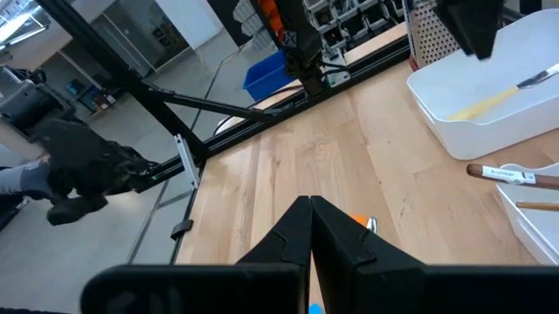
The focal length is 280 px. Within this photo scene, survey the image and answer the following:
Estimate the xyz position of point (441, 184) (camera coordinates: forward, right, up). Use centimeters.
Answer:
(37.3, 21.4, -3.4)

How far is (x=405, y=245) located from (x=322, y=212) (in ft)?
1.002

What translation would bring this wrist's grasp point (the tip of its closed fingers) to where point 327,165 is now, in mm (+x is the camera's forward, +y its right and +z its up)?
(411, 75, 7)

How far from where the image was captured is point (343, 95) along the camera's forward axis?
652 millimetres

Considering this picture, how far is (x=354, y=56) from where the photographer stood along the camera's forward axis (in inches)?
29.03

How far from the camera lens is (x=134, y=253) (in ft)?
7.235

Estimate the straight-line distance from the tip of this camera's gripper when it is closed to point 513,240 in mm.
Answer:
300

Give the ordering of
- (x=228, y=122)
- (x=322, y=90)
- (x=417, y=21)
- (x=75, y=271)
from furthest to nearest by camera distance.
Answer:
1. (x=75, y=271)
2. (x=228, y=122)
3. (x=322, y=90)
4. (x=417, y=21)

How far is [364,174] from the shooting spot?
458mm

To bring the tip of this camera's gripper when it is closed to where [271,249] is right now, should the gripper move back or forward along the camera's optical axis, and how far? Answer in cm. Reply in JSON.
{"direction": "back", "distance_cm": 4.5}

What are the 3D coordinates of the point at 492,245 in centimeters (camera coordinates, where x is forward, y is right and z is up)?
(29.6, 22.4, -9.2)

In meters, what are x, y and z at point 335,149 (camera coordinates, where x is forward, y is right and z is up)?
(0.537, 0.105, 0.018)

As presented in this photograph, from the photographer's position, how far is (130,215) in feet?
8.937

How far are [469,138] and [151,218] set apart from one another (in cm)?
256.5

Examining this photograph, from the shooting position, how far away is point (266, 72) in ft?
8.445

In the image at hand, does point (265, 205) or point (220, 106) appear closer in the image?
point (265, 205)

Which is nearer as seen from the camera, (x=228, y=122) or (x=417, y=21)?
(x=417, y=21)

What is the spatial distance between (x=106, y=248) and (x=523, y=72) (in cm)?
296.6

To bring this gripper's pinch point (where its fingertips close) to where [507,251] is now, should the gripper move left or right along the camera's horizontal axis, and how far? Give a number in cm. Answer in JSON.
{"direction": "right", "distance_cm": 22.1}

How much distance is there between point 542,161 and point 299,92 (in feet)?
1.644

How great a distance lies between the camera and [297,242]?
2.66 inches

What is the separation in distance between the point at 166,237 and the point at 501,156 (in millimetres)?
2179

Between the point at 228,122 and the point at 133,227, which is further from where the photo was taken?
the point at 133,227

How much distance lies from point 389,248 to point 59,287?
3222mm

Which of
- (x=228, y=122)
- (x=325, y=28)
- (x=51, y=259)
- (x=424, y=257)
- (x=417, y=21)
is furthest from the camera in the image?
(x=51, y=259)

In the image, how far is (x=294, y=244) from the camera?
6.6cm

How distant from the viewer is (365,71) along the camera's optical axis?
0.640 metres
